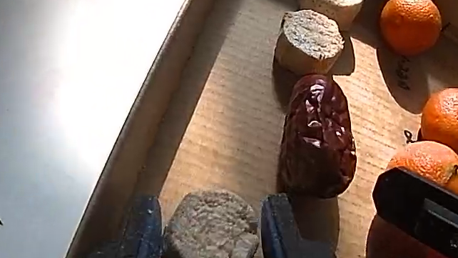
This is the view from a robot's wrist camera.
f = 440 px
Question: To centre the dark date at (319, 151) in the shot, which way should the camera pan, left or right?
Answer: right

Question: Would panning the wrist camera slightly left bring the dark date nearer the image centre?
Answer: no

